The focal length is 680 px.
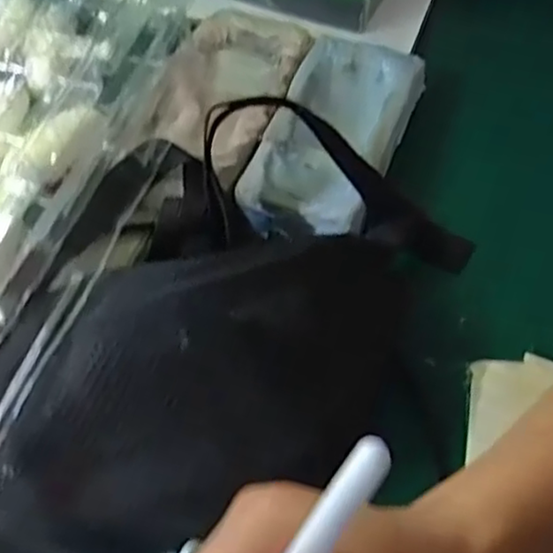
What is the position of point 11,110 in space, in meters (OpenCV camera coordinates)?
(-0.150, -0.094, 0.414)

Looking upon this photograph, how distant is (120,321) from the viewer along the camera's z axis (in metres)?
0.317

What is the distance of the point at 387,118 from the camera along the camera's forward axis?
455 mm

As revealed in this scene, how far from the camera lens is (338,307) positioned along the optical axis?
35.4 centimetres

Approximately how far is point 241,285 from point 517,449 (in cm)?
14.7

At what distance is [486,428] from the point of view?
365 millimetres

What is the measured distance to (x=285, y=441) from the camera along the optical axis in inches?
12.76

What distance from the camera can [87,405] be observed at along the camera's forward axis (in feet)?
1.034

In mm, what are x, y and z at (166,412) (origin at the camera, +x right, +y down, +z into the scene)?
(-49, 63, 313)

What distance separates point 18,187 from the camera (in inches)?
14.33

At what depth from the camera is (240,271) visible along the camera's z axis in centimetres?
32.8

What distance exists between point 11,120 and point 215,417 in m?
0.222

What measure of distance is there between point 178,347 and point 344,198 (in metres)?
0.157

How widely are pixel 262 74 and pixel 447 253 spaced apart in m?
0.188

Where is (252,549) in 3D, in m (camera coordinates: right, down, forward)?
(-0.007, 0.081, 0.199)

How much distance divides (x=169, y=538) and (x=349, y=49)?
344 millimetres

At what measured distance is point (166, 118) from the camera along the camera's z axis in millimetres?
473
